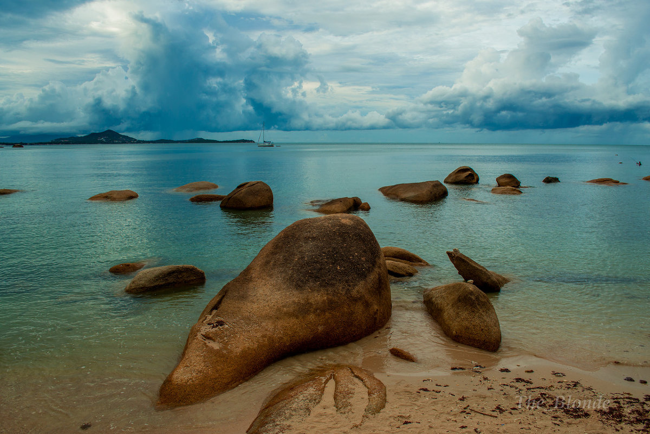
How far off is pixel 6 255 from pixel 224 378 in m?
12.7

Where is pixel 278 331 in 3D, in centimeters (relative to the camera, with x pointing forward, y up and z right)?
(714, -202, -83)

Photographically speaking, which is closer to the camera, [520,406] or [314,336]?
[520,406]

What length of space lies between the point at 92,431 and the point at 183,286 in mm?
5930

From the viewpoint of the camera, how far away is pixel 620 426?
16.4 feet

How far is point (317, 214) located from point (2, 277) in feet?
48.6

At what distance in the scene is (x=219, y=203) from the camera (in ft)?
89.8

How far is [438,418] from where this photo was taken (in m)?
5.17

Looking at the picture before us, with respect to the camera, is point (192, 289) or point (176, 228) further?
point (176, 228)

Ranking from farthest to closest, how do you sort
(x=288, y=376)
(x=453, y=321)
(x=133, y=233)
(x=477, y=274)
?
1. (x=133, y=233)
2. (x=477, y=274)
3. (x=453, y=321)
4. (x=288, y=376)

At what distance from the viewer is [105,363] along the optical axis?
7254 millimetres

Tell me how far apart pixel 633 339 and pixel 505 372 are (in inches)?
133

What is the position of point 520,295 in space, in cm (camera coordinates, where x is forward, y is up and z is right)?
(1054, -205, 510)

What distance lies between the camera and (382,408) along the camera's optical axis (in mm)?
5449

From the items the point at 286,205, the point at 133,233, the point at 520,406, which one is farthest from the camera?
the point at 286,205

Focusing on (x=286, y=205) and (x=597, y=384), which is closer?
(x=597, y=384)

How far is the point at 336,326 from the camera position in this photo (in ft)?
24.8

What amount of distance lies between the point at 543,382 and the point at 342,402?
3.22 m

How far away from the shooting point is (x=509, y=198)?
30531mm

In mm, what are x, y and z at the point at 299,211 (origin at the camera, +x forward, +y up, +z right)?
(24641, 346, -1534)

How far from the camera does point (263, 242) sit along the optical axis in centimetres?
1650

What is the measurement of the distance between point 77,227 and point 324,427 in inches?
730

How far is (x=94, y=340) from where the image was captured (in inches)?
321
